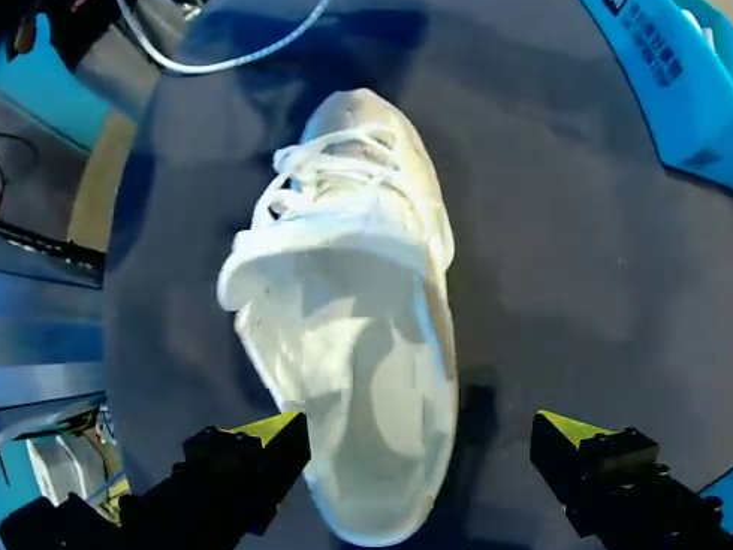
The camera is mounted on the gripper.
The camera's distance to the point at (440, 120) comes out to 9.9 in.
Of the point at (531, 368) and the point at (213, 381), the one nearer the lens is the point at (531, 368).
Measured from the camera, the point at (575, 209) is 8.8 in away.
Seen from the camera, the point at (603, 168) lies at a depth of 8.9 in.
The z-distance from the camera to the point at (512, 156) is 9.4 in.
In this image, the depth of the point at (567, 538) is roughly 6.8 in.
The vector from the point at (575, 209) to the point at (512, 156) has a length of 2.8 in.
